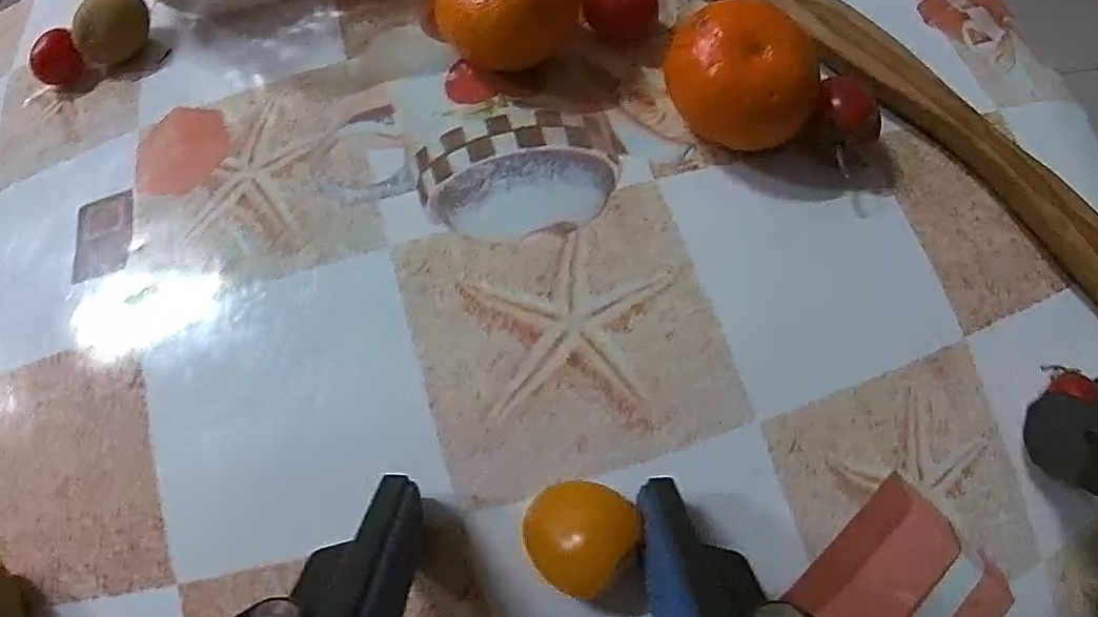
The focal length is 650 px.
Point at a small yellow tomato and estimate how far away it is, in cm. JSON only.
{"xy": [581, 536], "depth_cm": 11.0}
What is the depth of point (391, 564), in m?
0.10
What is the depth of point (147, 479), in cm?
12.6
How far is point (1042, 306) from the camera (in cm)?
14.4
